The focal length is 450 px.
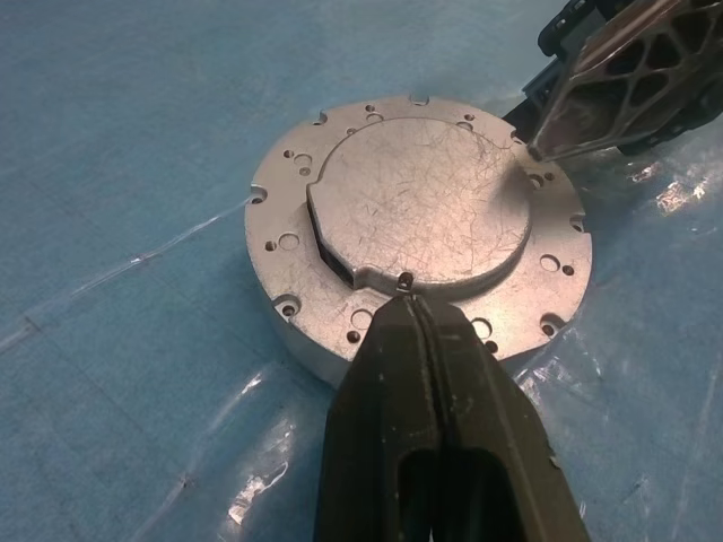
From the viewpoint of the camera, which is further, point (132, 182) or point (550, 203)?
point (132, 182)

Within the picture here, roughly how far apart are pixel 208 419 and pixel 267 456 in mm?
18

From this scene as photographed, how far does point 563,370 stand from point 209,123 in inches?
6.50

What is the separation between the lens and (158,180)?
16.7 cm

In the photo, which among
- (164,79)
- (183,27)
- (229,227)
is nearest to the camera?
(229,227)

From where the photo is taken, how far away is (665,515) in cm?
10.7

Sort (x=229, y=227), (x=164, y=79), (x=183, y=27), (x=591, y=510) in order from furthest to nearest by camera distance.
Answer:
(x=183, y=27) → (x=164, y=79) → (x=229, y=227) → (x=591, y=510)

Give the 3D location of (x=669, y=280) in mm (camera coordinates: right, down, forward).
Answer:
(102, 1, 149)

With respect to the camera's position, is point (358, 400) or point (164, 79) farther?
point (164, 79)

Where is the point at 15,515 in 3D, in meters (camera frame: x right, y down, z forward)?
(-0.079, 0.054, 0.100)

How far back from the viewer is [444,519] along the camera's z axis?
2.37 inches

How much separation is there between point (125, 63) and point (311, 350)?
190 millimetres

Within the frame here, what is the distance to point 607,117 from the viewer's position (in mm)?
123

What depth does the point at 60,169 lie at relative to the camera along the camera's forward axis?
167 millimetres

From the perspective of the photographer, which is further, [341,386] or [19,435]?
[19,435]

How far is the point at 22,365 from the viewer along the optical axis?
0.120 metres

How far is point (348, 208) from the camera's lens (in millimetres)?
114

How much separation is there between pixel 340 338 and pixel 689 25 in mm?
112

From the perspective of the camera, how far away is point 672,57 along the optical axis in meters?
0.110

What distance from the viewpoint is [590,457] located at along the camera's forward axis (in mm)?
113

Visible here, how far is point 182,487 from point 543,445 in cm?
8.5

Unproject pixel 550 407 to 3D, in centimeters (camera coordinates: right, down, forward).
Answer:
(5.1, 3.6, 12.2)

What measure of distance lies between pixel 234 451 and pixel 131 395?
0.106 feet
